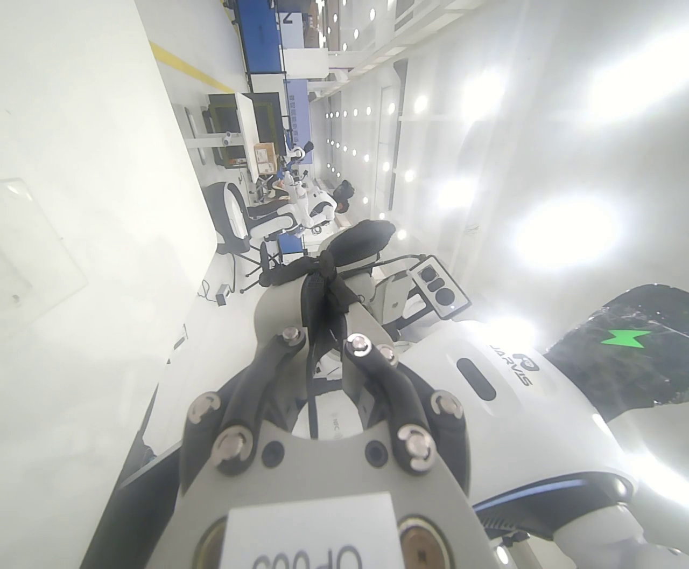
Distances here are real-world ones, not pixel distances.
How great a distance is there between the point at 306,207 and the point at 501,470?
229.0 centimetres

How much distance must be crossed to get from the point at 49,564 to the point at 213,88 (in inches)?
172.78

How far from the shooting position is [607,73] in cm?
232.3

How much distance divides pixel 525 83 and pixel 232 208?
3844mm

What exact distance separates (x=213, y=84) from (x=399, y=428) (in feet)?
14.728

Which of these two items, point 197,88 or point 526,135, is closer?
point 197,88

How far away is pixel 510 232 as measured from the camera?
3523 millimetres

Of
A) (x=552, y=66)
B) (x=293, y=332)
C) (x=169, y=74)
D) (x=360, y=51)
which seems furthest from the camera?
(x=360, y=51)

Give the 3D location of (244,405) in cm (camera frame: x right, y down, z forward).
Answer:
(-2.6, 3.6, 7.1)

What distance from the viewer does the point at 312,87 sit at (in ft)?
20.130

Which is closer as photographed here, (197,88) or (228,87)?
(197,88)

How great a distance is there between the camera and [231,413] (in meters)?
0.070

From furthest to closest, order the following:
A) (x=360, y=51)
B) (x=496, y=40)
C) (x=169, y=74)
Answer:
1. (x=360, y=51)
2. (x=496, y=40)
3. (x=169, y=74)

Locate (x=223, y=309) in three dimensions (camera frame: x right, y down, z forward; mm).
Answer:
(-1167, 290, 2592)

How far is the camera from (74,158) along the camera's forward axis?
27.8 cm

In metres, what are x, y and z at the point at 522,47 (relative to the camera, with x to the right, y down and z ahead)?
(2.329, -2.869, 2.922)

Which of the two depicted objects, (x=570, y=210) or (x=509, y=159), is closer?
(x=570, y=210)

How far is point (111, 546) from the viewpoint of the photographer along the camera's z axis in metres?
0.436

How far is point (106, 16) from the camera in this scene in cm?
36.7

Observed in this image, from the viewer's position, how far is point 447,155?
13.981ft

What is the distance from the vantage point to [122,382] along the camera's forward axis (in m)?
0.299

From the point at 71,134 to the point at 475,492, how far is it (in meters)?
0.651

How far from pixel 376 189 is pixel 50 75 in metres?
6.868
